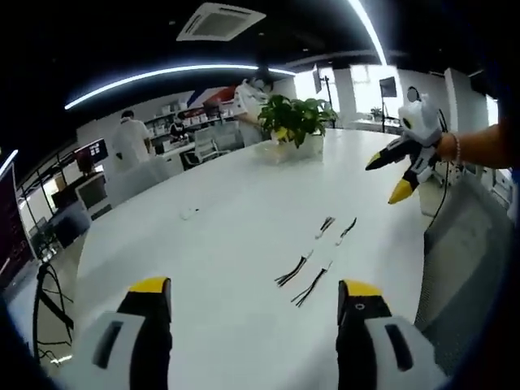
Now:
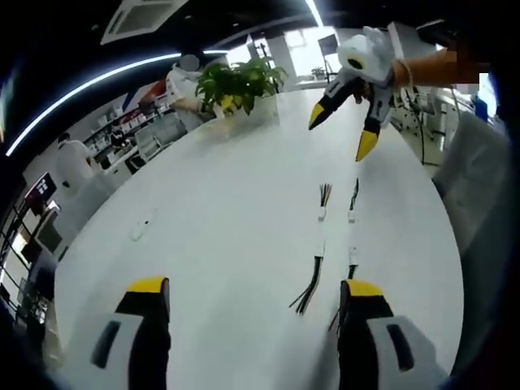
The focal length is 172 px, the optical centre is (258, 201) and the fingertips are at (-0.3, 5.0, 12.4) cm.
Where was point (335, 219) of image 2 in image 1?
[326, 240]
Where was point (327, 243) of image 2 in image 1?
[313, 253]
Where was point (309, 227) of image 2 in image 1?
[307, 240]
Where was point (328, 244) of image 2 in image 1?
[314, 254]
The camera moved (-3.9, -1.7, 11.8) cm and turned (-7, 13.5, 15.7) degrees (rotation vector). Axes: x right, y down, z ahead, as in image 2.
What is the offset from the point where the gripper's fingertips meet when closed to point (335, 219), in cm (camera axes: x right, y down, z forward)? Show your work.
Match in image 1: (326, 240)
Lens distortion: small
Without the rotation = (326, 240) rotated by (7, -13.5, -15.7) degrees = (287, 204)
Disparity in x = 287 - 335 = -48 px
Pixels from centre = 287 - 258 = 29 px
Depth = (focal length * move right - pixels from centre * move ahead) / disparity = (172 * (-3.9) - 29 * 11.8) / (-48) = (-670.8 - 342.2) / (-48) = -1013 / (-48) = 21.1 cm
Right of the camera ≈ 10.1 cm
Down from the camera ≈ 2.4 cm
Offset = (right, down, depth) - fingertips = (10.1, 2.4, 21.1) - (-0.3, 5.0, 12.4) = (10.4, -2.6, 8.7) cm
Between the fingers? no
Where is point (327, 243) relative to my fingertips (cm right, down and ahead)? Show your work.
Match in image 1: (313, 253)
Lens distortion: small
Without the rotation = (313, 253) rotated by (7, -13.5, -15.7) degrees = (279, 219)
Disparity in x = 279 - 327 = -48 px
Pixels from centre = 279 - 258 = 21 px
Depth = (focal length * move right - pixels from centre * move ahead) / disparity = (172 * (-3.9) - 21 * 11.8) / (-48) = (-670.8 - 247.8) / (-48) = -918.6 / (-48) = 19.1 cm
Right of the camera ≈ 8.3 cm
Down from the camera ≈ 5.1 cm
Offset = (right, down, depth) - fingertips = (8.3, 5.1, 19.1) - (-0.3, 5.0, 12.4) = (8.6, 0.1, 6.7) cm
Between the fingers? no
